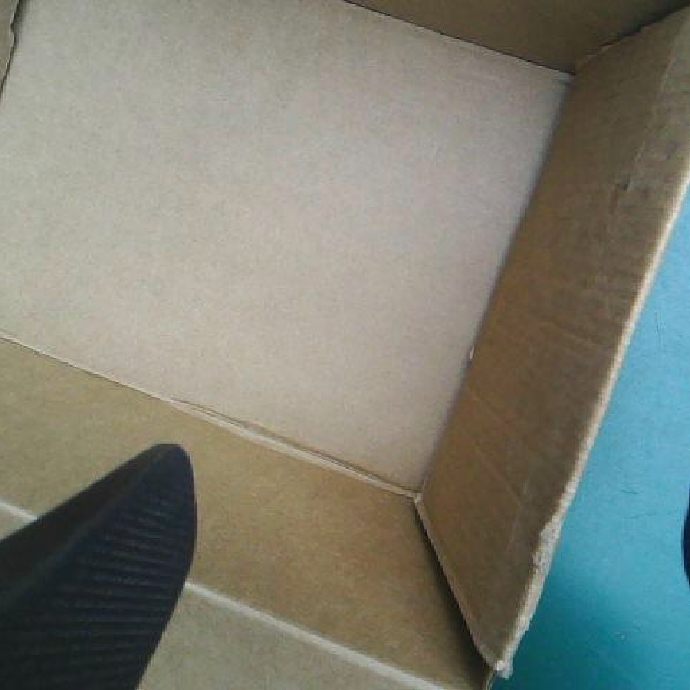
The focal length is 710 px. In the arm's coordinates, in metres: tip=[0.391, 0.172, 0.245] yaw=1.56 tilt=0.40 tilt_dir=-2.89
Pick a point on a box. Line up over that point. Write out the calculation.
Box: pixel (331, 245)
Going straight down, the gripper lands at: (475, 413)
Offset right in the image ≈ -0.060 m
Offset up in the image ≈ 0.061 m
Image right, in the arm's axes = (cos(yaw), sin(yaw)) = (cos(1.56), sin(1.56)) = (0.011, 1.000)
Image up, in the arm's axes = (-sin(yaw), cos(yaw)) = (-1.000, 0.011)
Move = offset right × image right + offset up × image up = -0.060 × (0.011, 1.000) + 0.061 × (-1.000, 0.011) = (-0.062, -0.059) m
Goal = tip + move = (0.391, 0.172) + (-0.062, -0.059) = (0.329, 0.113) m
Distance to move = √((-0.062)² + (-0.059)²) = 0.086 m
Already lined up (within 0.02 m)? 0.086 ≥ 0.02, so no
